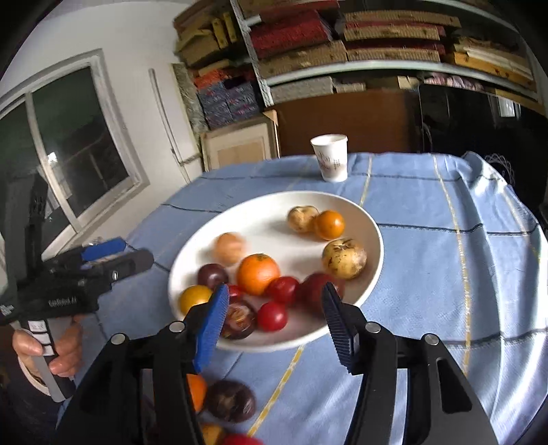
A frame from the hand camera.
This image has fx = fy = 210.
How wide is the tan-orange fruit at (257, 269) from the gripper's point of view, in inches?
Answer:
Roughly 1.7 inches
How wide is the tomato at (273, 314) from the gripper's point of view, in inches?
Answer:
Roughly 1.0 inches
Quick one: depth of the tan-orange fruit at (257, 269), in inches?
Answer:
Roughly 8.0 inches
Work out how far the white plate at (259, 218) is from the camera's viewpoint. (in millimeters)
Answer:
Roughly 340 millimeters
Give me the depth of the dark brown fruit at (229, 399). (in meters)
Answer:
Roughly 0.126 meters
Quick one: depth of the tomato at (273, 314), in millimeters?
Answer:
Roughly 174 millimeters
